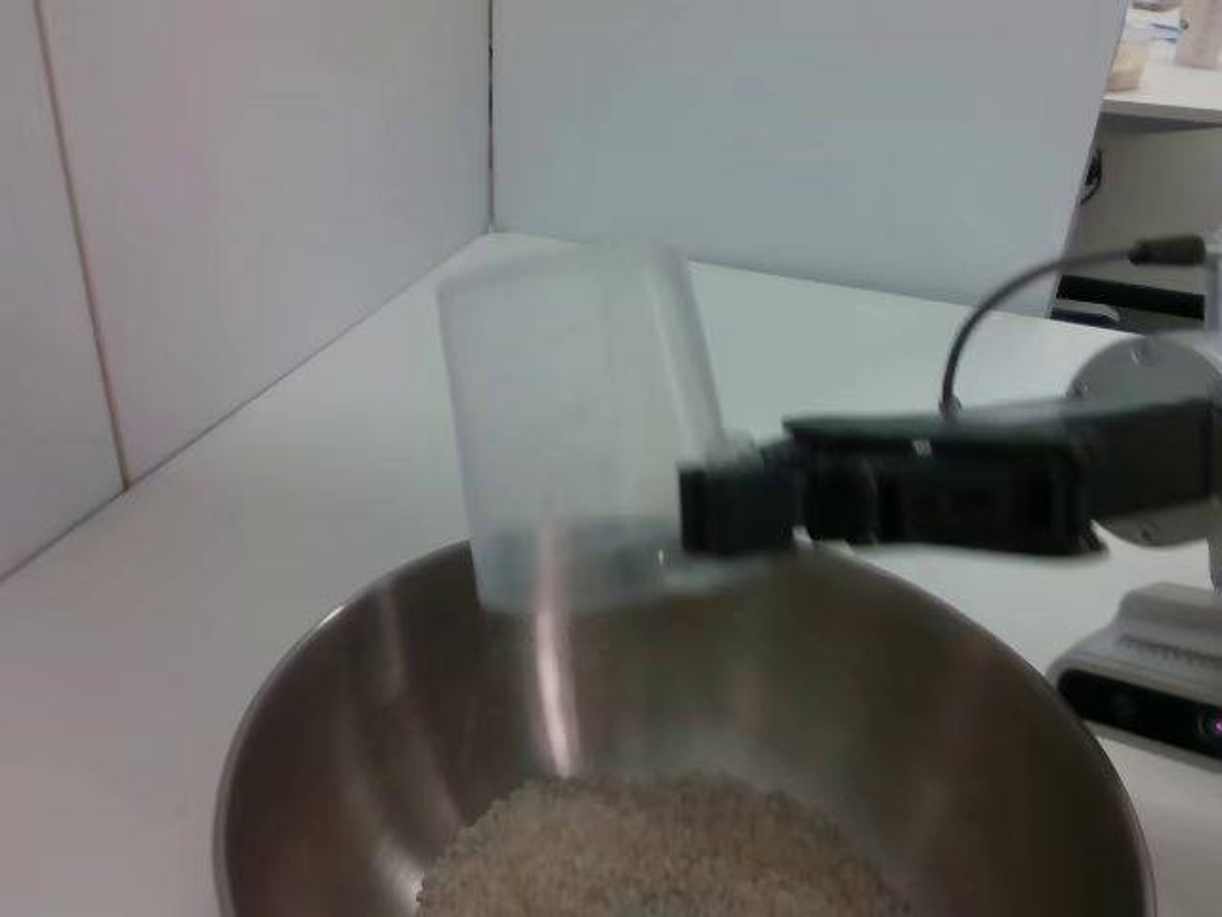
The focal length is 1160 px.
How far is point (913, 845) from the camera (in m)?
0.358
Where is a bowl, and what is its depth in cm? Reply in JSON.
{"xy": [327, 709], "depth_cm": 32.2}
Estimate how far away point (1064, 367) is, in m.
0.689
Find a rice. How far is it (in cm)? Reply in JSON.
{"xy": [659, 849], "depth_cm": 36.9}
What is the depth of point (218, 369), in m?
0.583
